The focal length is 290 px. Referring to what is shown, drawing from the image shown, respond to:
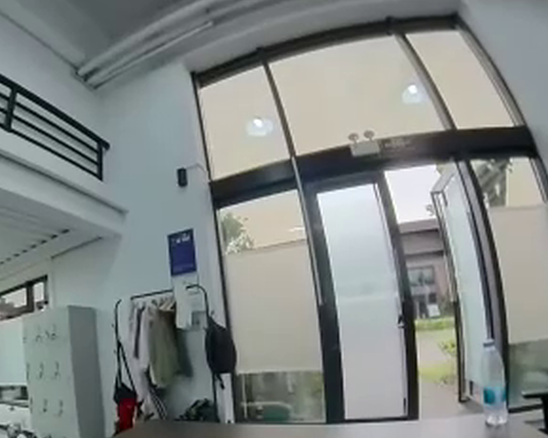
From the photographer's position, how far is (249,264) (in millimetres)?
2904

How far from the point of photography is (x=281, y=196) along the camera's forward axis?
309.1 centimetres

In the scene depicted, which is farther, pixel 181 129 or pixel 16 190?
pixel 181 129

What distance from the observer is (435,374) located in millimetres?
2514

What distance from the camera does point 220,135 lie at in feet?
11.310

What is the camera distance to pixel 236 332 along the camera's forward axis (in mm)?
2686

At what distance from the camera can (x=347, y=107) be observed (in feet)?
10.734

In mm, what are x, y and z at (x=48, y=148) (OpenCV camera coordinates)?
(-2111, -872, 2392)

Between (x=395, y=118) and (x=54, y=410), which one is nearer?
(x=54, y=410)

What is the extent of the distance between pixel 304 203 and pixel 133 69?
299.1cm

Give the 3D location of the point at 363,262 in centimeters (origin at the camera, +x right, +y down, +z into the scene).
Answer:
(82.3, 36.7, 273.8)

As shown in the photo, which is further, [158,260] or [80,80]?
[80,80]

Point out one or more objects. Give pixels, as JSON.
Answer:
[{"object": "water bottle", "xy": [490, 376]}]

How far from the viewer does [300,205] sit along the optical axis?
2.953 metres

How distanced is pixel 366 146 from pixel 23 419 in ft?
18.415

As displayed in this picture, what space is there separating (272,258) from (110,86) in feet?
10.810

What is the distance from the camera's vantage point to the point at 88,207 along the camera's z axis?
8.113 feet

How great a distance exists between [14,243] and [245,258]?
301.0 cm
